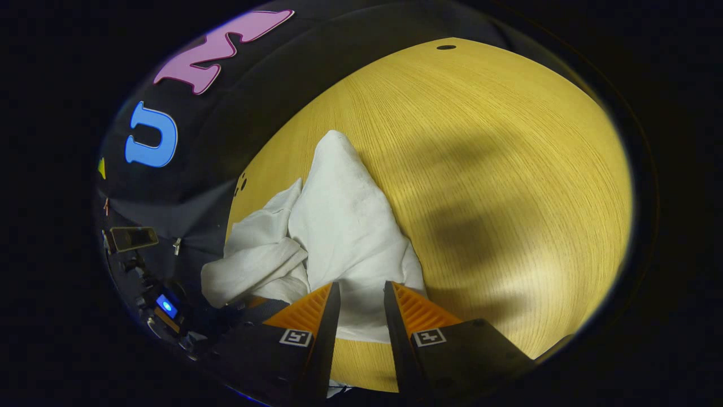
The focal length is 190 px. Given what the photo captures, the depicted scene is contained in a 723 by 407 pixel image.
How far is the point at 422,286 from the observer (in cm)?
14.7

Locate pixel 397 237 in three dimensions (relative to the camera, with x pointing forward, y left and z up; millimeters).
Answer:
(165, -33, -31)

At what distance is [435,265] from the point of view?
0.161 meters

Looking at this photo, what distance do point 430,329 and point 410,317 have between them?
2.1cm

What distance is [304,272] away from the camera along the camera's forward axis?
8.57 inches

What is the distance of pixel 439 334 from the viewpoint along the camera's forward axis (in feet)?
0.212

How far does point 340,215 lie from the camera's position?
0.182 meters

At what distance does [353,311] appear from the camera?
0.149m

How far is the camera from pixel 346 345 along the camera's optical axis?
6.62 inches

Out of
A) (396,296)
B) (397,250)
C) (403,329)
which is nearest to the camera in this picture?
(403,329)

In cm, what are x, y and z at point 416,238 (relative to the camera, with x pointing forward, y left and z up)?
(18.2, -5.6, -3.6)

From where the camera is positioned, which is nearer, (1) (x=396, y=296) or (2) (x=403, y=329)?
(2) (x=403, y=329)

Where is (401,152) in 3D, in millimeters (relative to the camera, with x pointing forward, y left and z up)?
(226, -51, 84)

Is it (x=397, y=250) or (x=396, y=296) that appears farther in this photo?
(x=397, y=250)

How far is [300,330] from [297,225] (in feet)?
0.576

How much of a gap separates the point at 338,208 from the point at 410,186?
0.289 feet

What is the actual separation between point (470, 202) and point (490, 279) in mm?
88

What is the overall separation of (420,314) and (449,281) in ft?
0.239

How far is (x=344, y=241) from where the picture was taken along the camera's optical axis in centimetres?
17.6

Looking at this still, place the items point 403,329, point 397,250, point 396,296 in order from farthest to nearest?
point 397,250
point 396,296
point 403,329

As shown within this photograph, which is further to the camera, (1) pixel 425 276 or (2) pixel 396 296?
(1) pixel 425 276

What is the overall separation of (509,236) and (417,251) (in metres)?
0.097

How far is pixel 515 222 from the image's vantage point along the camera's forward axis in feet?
0.408
